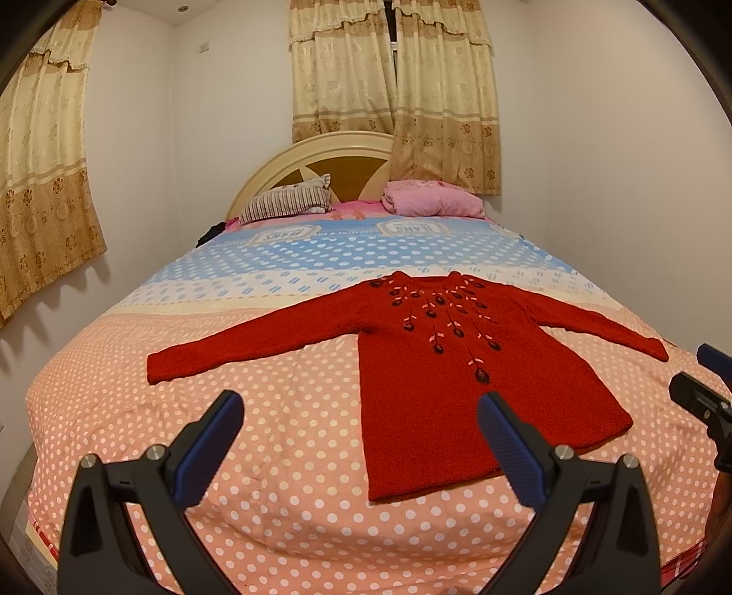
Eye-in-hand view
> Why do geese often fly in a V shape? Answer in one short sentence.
Flying in a V helps geese save energy by using the lift from the bird ahead.
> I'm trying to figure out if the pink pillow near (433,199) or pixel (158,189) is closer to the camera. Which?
the pink pillow near (433,199)
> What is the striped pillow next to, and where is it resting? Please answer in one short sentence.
The striped pillow is resting on the bed next to the headboard.
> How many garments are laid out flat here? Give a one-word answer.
One
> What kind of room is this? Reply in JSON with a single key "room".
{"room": "bedroom"}
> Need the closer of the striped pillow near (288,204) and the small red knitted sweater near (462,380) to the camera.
the small red knitted sweater
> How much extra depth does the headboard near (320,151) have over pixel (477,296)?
approximately 3.7 ft
